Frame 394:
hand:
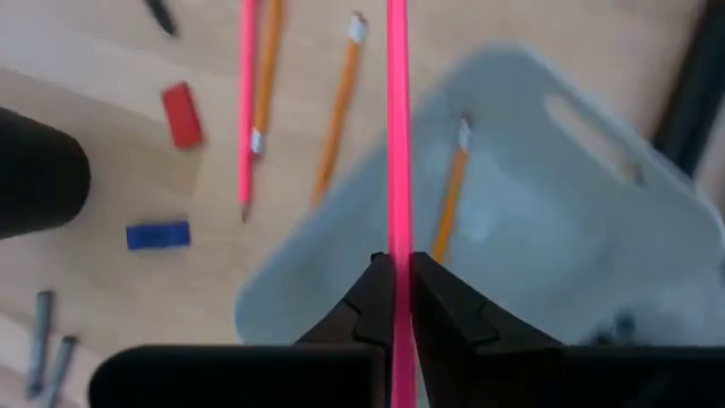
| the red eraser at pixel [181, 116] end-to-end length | 5 centimeters. |
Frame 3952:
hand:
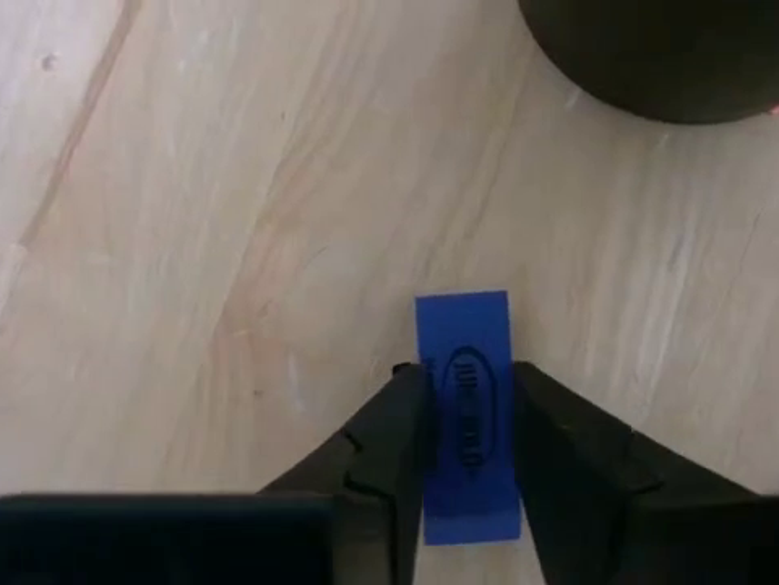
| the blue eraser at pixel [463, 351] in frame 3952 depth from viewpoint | 9 centimeters. |
